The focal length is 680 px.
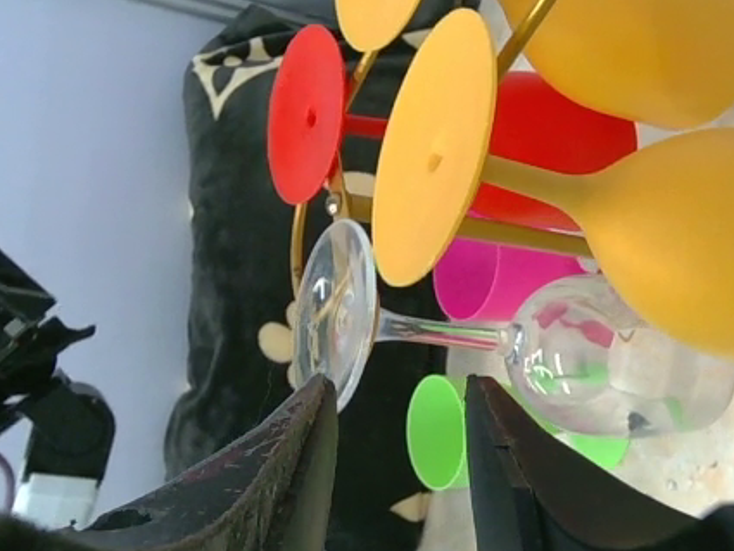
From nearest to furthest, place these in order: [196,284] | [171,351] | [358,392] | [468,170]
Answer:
[468,170], [358,392], [196,284], [171,351]

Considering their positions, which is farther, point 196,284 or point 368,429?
point 196,284

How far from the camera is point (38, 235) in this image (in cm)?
84.8

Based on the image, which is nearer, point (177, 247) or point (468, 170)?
point (468, 170)

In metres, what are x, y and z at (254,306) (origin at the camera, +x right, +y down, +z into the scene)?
(-0.123, 0.035, 0.764)

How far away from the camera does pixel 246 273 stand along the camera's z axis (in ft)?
2.518

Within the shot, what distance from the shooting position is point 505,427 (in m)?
0.106

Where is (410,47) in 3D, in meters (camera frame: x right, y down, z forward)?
(0.051, -0.266, 0.795)

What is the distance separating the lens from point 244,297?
0.768 meters

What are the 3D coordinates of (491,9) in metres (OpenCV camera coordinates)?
(0.143, -0.305, 0.772)

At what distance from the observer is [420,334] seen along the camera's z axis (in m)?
0.242

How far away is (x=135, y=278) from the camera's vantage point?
89.4 cm

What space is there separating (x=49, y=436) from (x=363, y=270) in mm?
404

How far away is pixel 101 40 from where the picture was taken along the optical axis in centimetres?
88.6

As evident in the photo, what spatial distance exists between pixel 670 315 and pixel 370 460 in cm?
61.0

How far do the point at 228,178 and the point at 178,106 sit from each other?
209mm

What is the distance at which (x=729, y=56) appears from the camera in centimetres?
27.0

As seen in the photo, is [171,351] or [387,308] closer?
[387,308]

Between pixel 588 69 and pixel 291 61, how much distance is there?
0.423 ft

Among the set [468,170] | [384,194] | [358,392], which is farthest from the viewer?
[358,392]

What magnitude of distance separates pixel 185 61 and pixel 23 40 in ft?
0.622

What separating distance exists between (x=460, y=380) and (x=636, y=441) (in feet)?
0.539

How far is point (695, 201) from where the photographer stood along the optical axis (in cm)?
18.7
